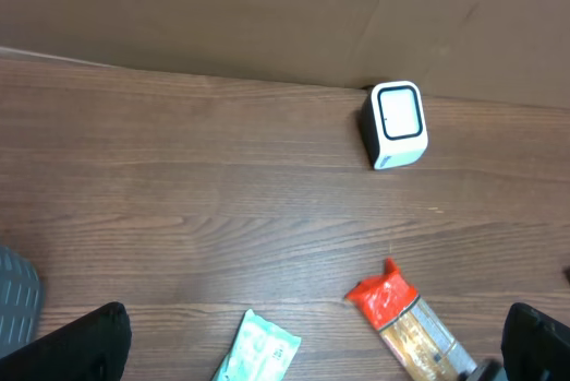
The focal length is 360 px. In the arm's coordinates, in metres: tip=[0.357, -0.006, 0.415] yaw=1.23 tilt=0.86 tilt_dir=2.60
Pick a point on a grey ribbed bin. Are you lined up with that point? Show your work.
Grey ribbed bin: pixel (0, 284)
Spot straight below the gripper: (241, 334)
Gap right in the picture ~ -0.241 m
Gap up in the picture ~ 0.041 m
Picture right, in the arm's axes = (cos(yaw), sin(yaw)) = (cos(1.23), sin(1.23)) = (0.334, 0.942)
Picture up, in the arm's axes = (-sin(yaw), cos(yaw)) = (-0.942, 0.334)
Move = gap right * picture right + gap up * picture up = -0.241 * (0.334, 0.942) + 0.041 * (-0.942, 0.334) = (-0.119, -0.213) m
Goal = tip + move = (0.357, -0.006) + (-0.119, -0.213) = (0.238, -0.219) m
Length of the move = sqrt((-0.119)**2 + (-0.213)**2) = 0.244 m
Lined up (within 0.02 m)? 0.244 >= 0.02, so no
